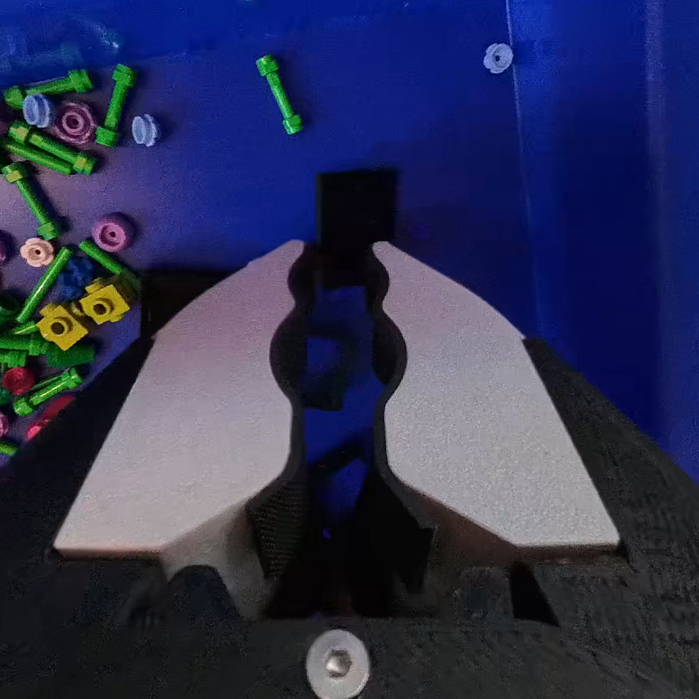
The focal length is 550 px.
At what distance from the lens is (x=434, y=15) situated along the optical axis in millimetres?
135

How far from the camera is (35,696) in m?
0.051

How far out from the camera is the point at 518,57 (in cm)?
14.2

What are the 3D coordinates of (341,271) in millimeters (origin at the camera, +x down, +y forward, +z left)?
(-22, 145, 2)

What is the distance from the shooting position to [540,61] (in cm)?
13.5

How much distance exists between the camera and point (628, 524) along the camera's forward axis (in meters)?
0.068

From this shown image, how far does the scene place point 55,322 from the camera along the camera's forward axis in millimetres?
135

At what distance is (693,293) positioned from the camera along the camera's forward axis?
0.129 metres

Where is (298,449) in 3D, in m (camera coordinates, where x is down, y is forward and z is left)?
(0.013, 0.077, 0.007)

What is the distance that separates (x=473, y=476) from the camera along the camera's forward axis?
7.3 cm

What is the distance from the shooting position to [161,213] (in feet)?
0.464

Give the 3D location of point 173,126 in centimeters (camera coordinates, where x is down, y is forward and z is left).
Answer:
(-5.8, 13.3, 4.5)
